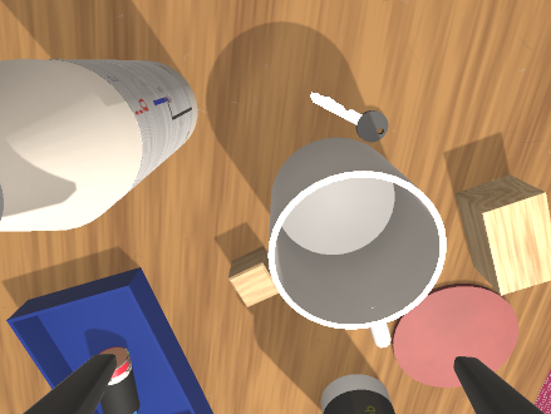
How far away does the mug located at <352, 237> sit from the point where this was shot (centimeters)? No need to be exact. Format: JSON Answer: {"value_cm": 26}
How far away does point <377, 254> sit from the point where this was shot (centimeters)? No need to be exact. Format: JSON Answer: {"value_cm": 24}
How far away does the key located at <363, 121> sit from the point where this was shot (centimeters)? No need to be exact. Format: JSON Answer: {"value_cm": 23}
How far away does point <495, 147> sit from the point where this was shot (centimeters)? No need to be exact. Format: JSON Answer: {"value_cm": 24}
How far away does the coaster located at <454, 333> sit from the point where this was shot (centimeters)? No need to be exact. Format: JSON Answer: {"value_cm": 28}
How far away does the bottle located at <23, 154> sit from the point where this was shot (centimeters)? No need to be exact. Format: JSON Answer: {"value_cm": 9}
